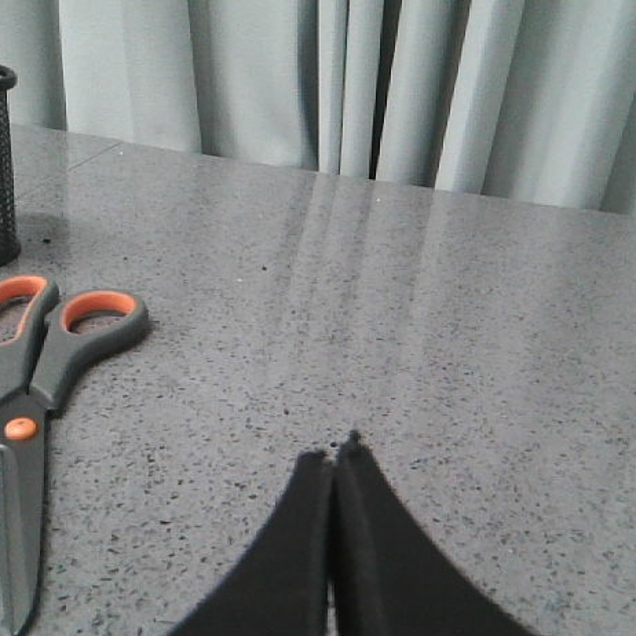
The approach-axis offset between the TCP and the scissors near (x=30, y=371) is 6 in.
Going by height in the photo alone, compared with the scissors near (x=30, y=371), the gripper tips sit lower.
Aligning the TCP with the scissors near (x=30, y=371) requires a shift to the left.
